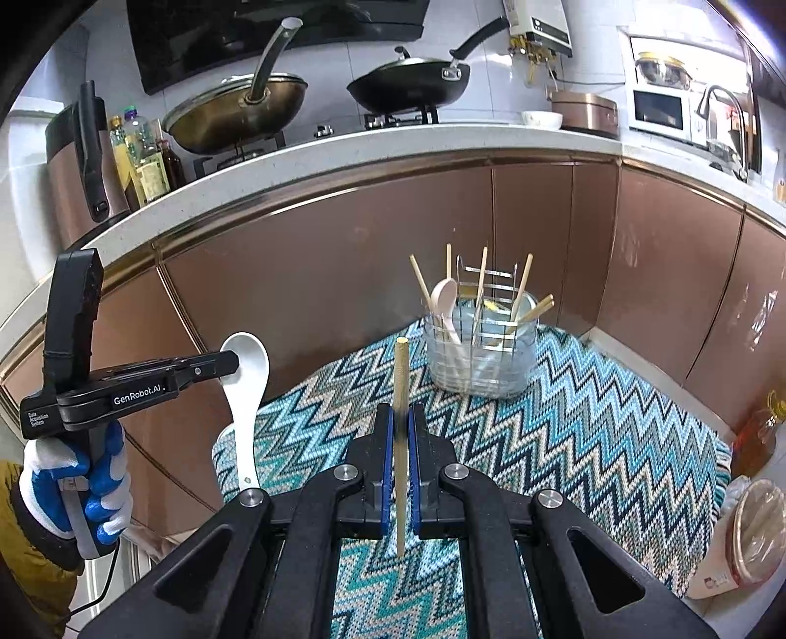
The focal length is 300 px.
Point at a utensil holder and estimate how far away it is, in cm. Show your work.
Location: (492, 356)
Endpoints: (424, 320), (536, 335)
Size in pixels = √((536 - 424)² + (335 - 320)²) = 113 px
Real size ≈ 14.1 cm
Distance from the camera = focal length × real size / size in pixels = 300 × 14.1 / 113 = 37.4 cm
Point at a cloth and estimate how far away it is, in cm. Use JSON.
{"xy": [588, 431], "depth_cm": 32.9}
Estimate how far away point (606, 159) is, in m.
0.63
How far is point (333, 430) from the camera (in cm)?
39.3
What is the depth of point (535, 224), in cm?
60.8
